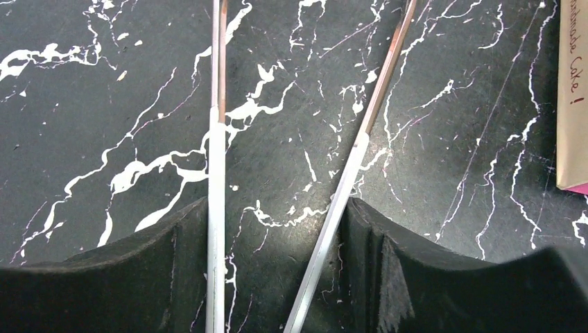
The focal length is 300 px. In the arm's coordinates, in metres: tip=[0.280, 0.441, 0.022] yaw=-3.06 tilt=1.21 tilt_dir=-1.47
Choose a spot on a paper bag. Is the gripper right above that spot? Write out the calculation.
Paper bag: at (572, 74)
Spot straight below the gripper: (278, 206)
Gap right in the image ≈ 0.159 m
Gap up in the image ≈ 0.067 m
Image right, in the arm's axes = (cos(yaw), sin(yaw)) = (cos(-3.06), sin(-3.06)) = (-0.997, -0.082)
Image up, in the arm's axes = (-sin(yaw), cos(yaw)) = (0.082, -0.997)
Move = gap right × image right + gap up × image up = 0.159 × (-0.997, -0.082) + 0.067 × (0.082, -0.997) = (-0.153, -0.080) m
Target = tip + move = (0.280, 0.441) + (-0.153, -0.080) = (0.127, 0.361) m
Length of the move = √((-0.153)² + (-0.080)²) = 0.173 m
Lined up (within 0.02 m)? 0.173 ≥ 0.02, so no
